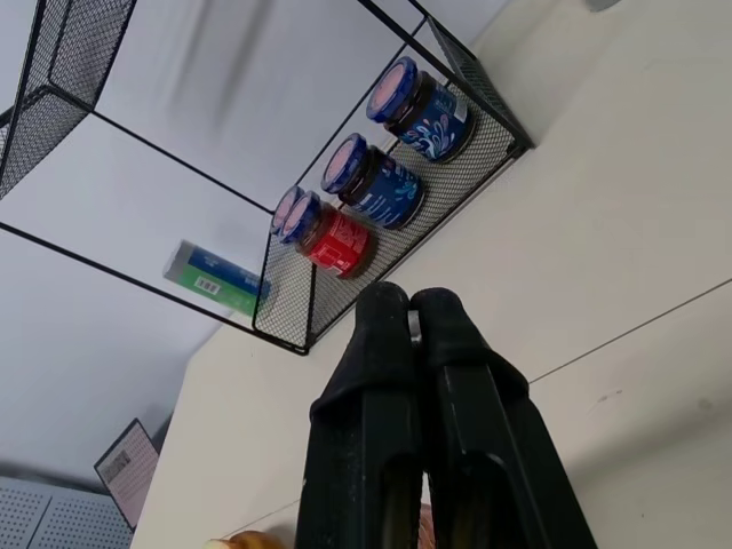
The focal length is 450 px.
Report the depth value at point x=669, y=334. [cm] ~18.3 cm
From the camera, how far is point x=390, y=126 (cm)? ~37.3 cm
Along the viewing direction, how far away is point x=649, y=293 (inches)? ~7.8 in
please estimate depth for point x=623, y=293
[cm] ~20.8 cm
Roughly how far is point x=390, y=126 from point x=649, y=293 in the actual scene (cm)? ~24.1 cm
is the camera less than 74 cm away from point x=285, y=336 yes
